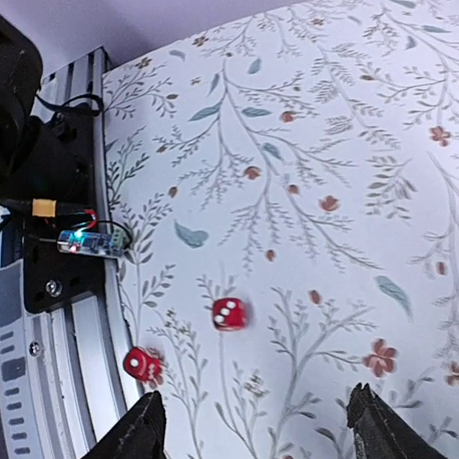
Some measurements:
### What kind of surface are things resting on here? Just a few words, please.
A white surface with a floral pattern

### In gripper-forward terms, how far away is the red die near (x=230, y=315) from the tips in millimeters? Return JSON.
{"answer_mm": 79}

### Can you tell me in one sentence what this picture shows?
Two red dice lie on a white surface patterned with leafy branches and small reddish flowers, with dark gripper fingers at the bottom edge and metal rails, wires and a small lit circuit board on the left.

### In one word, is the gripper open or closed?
Open

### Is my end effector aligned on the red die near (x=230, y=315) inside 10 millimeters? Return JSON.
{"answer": false}

